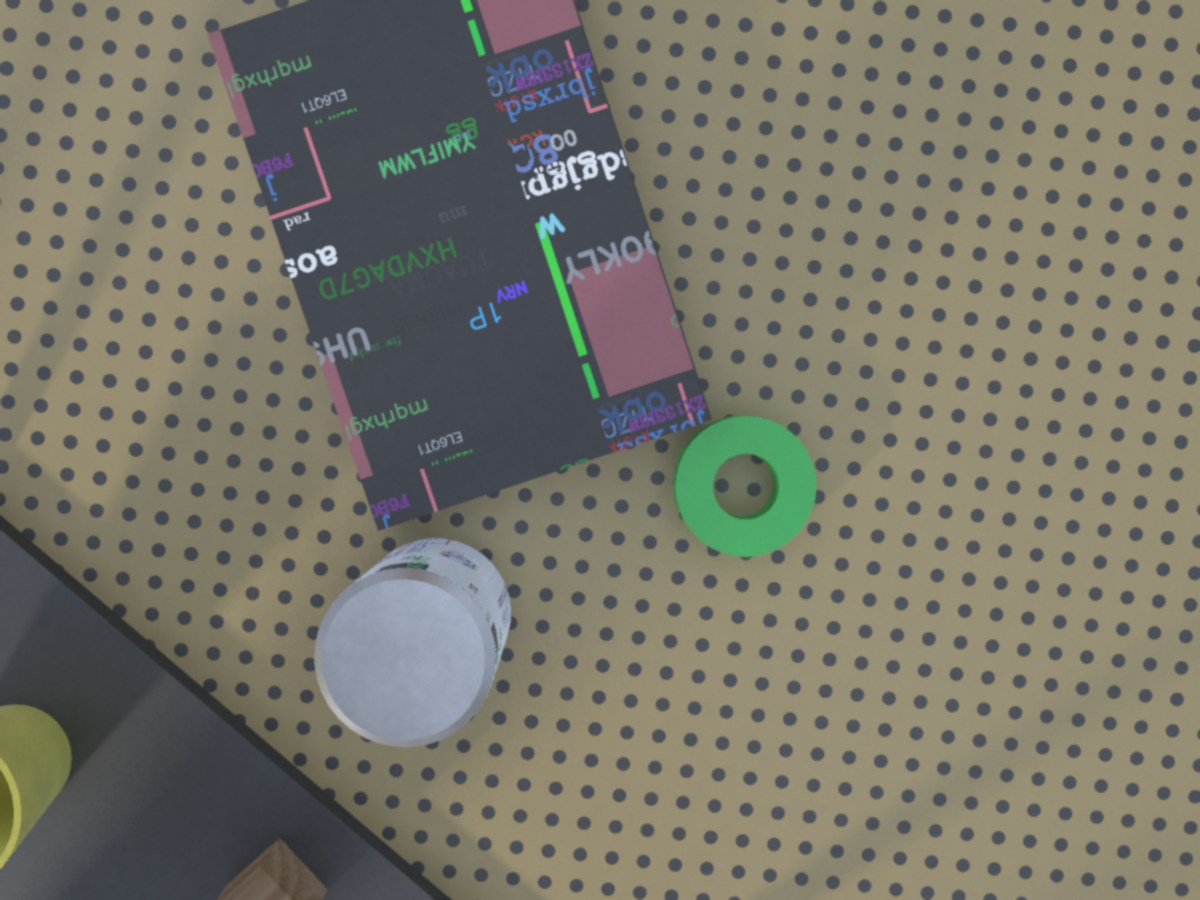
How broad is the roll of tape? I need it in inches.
Around 3 in

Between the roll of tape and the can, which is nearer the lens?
The can

